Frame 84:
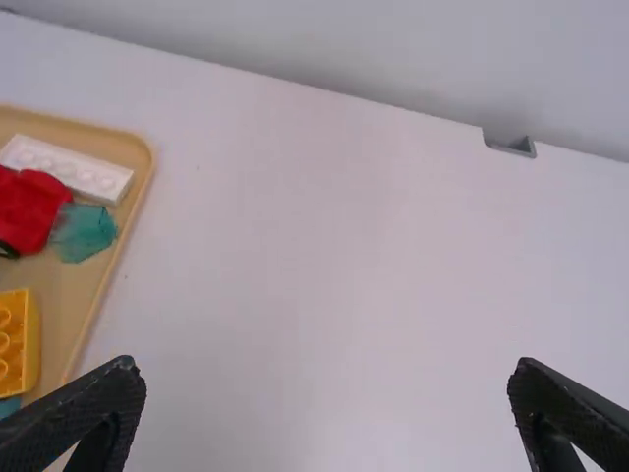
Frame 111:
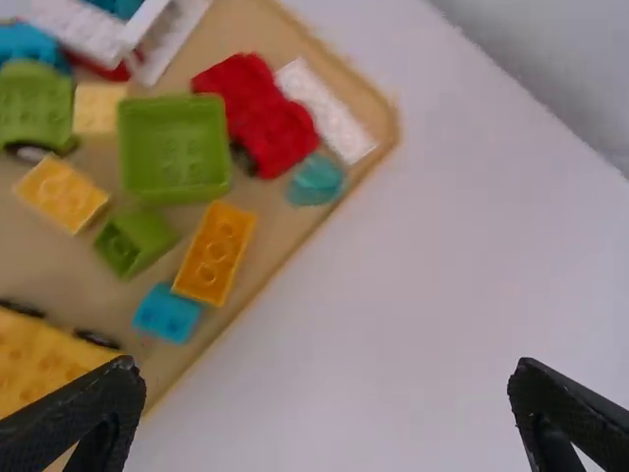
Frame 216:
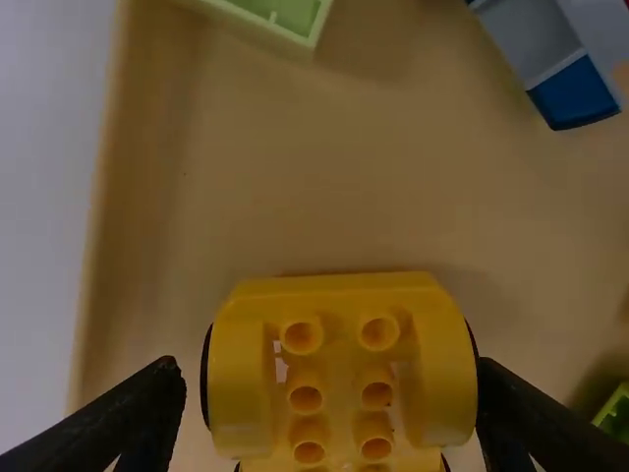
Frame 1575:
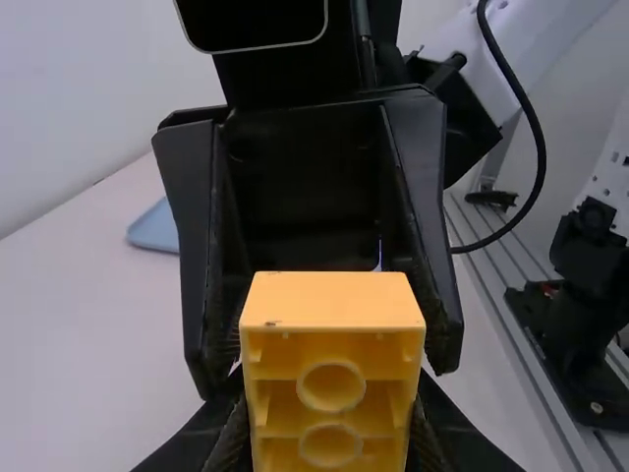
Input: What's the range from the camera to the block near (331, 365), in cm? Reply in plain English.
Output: Relative to the camera, the block near (331, 365) sits at a depth of 6.7 centimeters.
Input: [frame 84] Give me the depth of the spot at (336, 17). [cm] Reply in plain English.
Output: The picture puts the spot at (336, 17) at a depth of 38.5 centimeters.
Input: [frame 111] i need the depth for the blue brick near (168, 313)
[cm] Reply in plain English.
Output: The distance from the camera to the blue brick near (168, 313) is 22.8 centimeters.
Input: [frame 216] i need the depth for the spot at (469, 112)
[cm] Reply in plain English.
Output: The distance between the lens and the spot at (469, 112) is 9.2 centimeters.
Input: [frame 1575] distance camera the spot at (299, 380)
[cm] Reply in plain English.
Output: The camera is separated from the spot at (299, 380) by 6.8 centimeters.
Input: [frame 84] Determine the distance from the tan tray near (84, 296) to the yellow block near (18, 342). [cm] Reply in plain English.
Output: The distance from the tan tray near (84, 296) to the yellow block near (18, 342) is 4.8 centimeters.
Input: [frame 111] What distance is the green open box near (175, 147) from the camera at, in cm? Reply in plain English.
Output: The green open box near (175, 147) is at a depth of 25.2 centimeters.
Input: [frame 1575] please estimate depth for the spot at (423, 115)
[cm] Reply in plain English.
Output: The spot at (423, 115) sits 11.5 centimeters from the camera.
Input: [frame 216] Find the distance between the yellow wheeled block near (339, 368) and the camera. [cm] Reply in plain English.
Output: Measured from the camera, the yellow wheeled block near (339, 368) is 8.9 centimeters away.
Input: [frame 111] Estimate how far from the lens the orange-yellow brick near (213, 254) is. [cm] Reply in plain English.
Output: The z-distance from the camera to the orange-yellow brick near (213, 254) is 24.8 centimeters.
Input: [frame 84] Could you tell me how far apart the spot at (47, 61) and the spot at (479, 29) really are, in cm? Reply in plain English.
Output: The distance from the spot at (47, 61) to the spot at (479, 29) is 42.4 centimeters.
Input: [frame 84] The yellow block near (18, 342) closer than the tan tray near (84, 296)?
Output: Yes.
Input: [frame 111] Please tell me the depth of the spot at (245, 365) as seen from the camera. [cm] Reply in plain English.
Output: The camera is separated from the spot at (245, 365) by 25.8 centimeters.
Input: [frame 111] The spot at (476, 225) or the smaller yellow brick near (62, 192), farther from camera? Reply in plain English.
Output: Measured from the camera, the farther of the spot at (476, 225) and the smaller yellow brick near (62, 192) is the spot at (476, 225).
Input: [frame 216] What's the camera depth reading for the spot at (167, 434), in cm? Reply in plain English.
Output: The spot at (167, 434) appears at a camera distance of 8.6 centimeters.
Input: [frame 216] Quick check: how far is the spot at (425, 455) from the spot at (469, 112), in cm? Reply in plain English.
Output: Measured point to point, the spot at (425, 455) and the spot at (469, 112) are 8.8 centimeters apart.
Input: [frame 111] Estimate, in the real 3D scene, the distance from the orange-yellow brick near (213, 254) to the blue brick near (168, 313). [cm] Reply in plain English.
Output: Between the orange-yellow brick near (213, 254) and the blue brick near (168, 313), the distance is 4.5 centimeters.
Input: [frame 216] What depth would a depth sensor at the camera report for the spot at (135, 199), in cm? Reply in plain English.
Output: The spot at (135, 199) sits 9.3 centimeters from the camera.
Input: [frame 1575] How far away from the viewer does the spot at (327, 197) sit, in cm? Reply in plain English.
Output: The spot at (327, 197) sits 14.0 centimeters from the camera.
